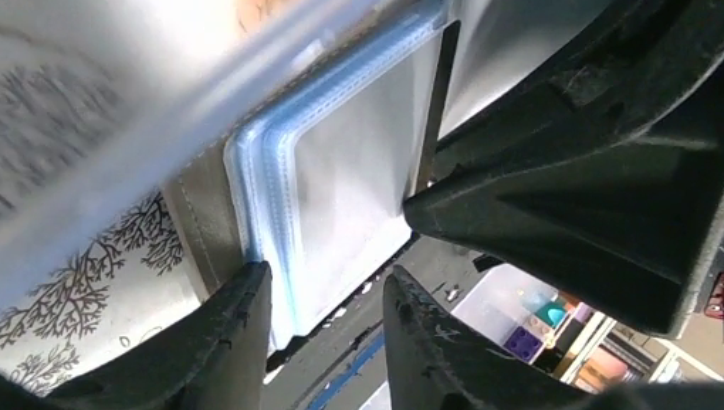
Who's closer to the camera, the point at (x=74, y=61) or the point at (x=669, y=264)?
point at (x=74, y=61)

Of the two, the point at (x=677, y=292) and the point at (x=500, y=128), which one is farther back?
point at (x=500, y=128)

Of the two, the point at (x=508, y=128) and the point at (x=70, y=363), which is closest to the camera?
point at (x=70, y=363)

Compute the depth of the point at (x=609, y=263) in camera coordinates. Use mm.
165

